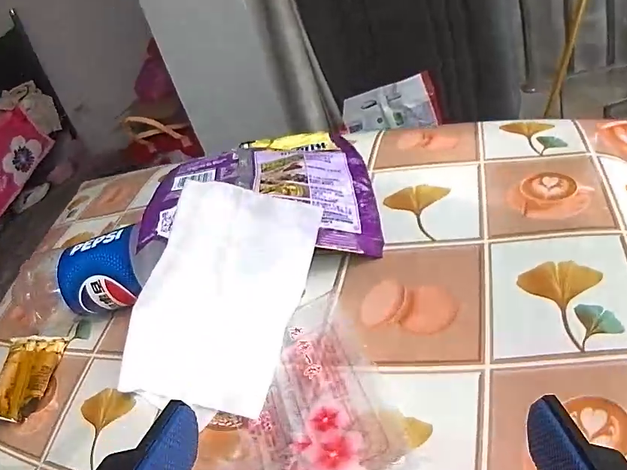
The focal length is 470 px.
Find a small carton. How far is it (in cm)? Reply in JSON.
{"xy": [392, 103], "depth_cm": 95.1}
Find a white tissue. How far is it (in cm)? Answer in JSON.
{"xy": [227, 295], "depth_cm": 28.3}
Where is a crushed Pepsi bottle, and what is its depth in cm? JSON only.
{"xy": [96, 276], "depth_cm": 30.1}
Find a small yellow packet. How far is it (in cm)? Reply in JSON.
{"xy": [28, 378], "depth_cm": 29.3}
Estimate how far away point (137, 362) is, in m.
0.266
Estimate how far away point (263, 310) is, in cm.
28.3
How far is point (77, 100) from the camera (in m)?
1.894
